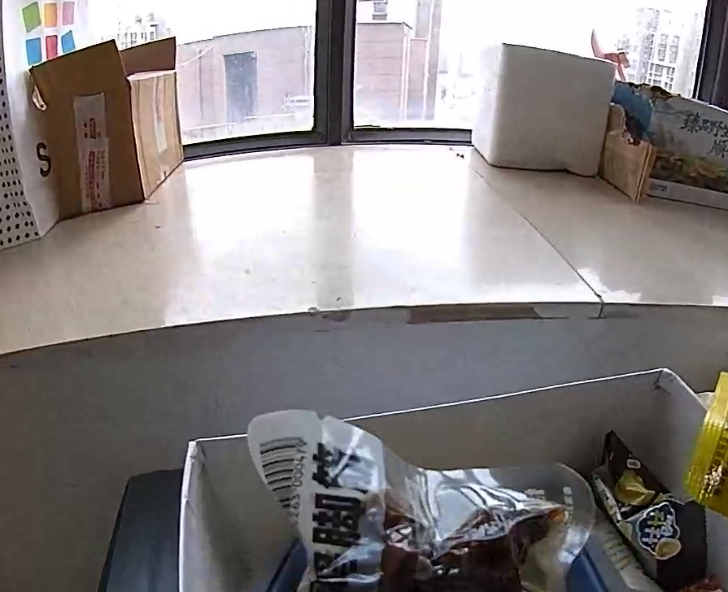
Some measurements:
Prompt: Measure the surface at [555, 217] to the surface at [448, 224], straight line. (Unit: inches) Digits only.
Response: 4.9

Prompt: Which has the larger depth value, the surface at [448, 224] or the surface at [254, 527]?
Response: surface at [448, 224]

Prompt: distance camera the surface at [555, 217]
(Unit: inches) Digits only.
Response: 19.3

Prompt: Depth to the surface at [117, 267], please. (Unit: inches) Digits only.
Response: 16.0

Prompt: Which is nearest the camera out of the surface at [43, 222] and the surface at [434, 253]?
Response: surface at [434, 253]

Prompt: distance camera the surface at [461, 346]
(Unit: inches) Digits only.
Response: 13.2

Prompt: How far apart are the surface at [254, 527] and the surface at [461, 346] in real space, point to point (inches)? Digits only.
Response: 7.1

